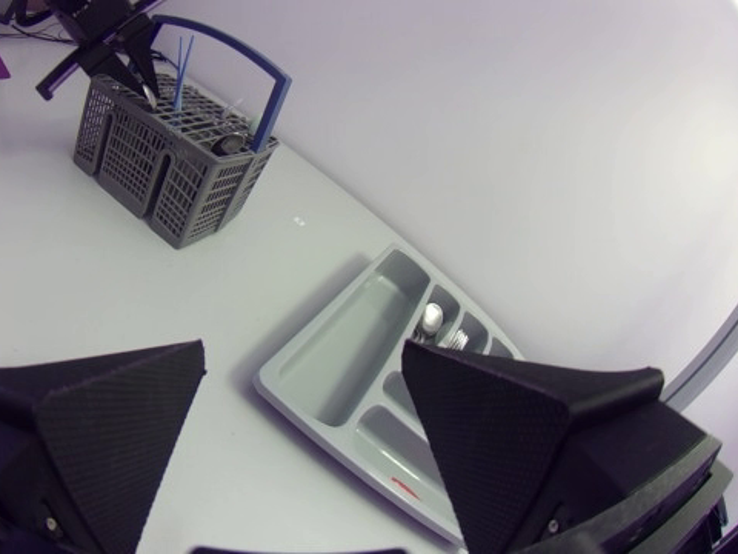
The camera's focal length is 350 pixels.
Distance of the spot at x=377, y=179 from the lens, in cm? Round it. 77cm
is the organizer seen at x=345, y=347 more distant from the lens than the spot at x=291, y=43 no
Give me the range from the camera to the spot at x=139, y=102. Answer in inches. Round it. 10in
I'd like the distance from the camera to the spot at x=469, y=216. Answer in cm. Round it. 73cm
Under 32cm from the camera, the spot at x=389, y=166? no
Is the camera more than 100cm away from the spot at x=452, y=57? no
